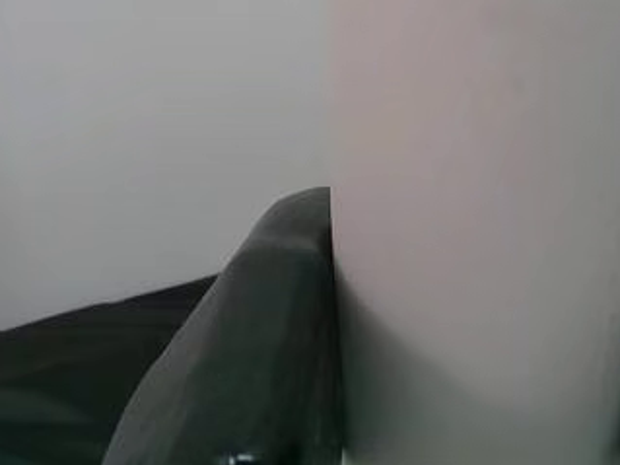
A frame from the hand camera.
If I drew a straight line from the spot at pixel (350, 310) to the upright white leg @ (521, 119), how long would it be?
approx 0.026 metres
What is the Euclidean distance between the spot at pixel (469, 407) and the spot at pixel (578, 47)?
I get 0.033 metres.
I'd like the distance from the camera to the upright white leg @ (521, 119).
About 0.059 metres from the camera.
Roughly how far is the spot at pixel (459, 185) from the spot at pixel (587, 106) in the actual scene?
0.012 metres or so.
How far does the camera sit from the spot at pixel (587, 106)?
Roughly 0.059 metres from the viewpoint.
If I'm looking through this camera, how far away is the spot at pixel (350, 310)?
0.076 metres.
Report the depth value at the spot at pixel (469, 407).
Estimated at 0.071 metres.
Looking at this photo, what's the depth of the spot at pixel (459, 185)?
0.062 metres, roughly.
